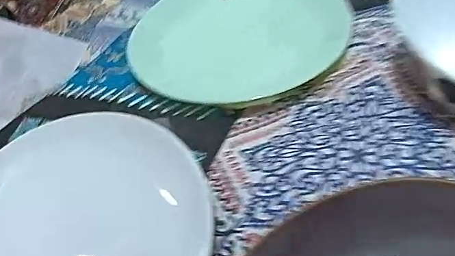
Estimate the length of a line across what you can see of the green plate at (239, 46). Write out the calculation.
True span ~ 18.6 cm
Edges: (127, 64), (353, 12)
Span in the image = sqrt((353 - 127)**2 + (64 - 12)**2) = 232 px
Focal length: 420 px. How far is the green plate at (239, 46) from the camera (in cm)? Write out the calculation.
Depth = focal length * true span / span in the image = 420 * 18.6 / 232 = 33.7 cm
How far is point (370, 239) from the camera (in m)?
0.192
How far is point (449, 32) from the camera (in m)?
0.275
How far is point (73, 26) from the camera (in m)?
0.696
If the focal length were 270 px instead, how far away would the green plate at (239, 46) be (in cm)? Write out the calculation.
Depth = focal length * true span / span in the image = 270 * 18.6 / 232 = 21.6 cm
